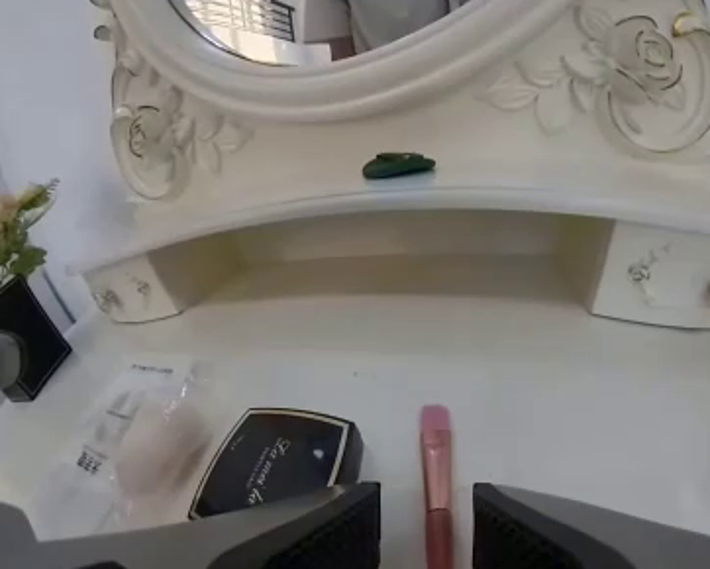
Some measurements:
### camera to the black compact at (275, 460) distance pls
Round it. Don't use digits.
Twelve centimetres.

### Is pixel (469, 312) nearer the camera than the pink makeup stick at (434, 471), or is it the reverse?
The pink makeup stick at (434, 471).

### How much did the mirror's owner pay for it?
The photo can't tell us what the mirror cost.

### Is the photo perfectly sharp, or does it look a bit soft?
It looks a bit soft, with fine details slightly blurred.

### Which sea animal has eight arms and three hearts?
An octopus has eight arms and three hearts.

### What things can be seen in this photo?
A white vanity with a carved mirror frame, a pink brush, a black compact-like case, a clear plastic packet, a small dark green object, a plant in a black pot, and the gripper's jaws.

